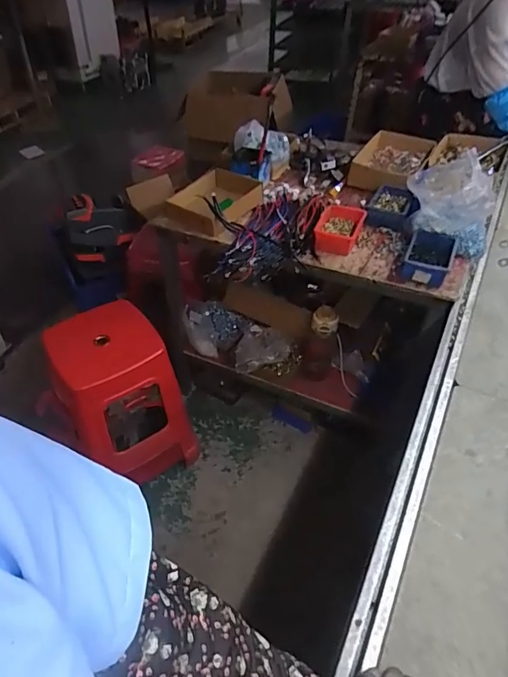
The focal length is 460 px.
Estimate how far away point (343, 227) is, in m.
1.11
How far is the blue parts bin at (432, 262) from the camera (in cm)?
103.1
